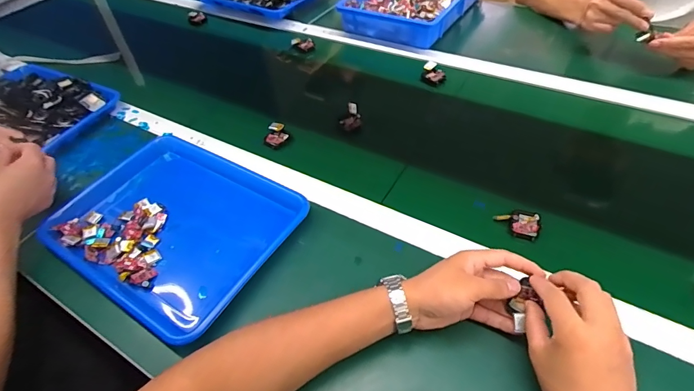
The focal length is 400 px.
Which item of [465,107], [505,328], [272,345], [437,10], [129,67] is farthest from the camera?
[129,67]

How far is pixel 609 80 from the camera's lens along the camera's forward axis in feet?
2.78

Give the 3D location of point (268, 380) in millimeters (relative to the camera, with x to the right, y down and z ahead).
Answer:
(-74, 175, 375)

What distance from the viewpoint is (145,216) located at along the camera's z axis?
0.58m

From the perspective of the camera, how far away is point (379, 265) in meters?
0.52

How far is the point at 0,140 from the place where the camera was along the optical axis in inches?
23.04

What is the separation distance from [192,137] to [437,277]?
52.0 cm

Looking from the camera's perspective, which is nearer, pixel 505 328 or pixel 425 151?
pixel 505 328

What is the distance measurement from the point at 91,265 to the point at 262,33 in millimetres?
834

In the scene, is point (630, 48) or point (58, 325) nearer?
point (58, 325)

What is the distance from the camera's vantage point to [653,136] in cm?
106.4

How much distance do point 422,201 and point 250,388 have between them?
360mm

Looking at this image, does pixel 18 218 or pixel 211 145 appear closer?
pixel 18 218

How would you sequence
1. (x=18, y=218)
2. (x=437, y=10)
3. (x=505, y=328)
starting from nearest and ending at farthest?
(x=505, y=328), (x=18, y=218), (x=437, y=10)

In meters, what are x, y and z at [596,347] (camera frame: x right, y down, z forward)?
(0.202, 0.123, 0.321)

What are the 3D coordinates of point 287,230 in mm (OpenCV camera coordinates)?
(-79, 46, 523)

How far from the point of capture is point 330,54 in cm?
120.1

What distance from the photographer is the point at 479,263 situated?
0.42 m

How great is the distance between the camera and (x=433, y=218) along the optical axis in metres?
0.60

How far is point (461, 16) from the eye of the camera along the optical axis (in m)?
0.94

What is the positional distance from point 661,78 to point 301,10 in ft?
2.74

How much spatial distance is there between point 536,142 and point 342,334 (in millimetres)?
617

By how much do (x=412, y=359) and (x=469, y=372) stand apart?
0.194 ft
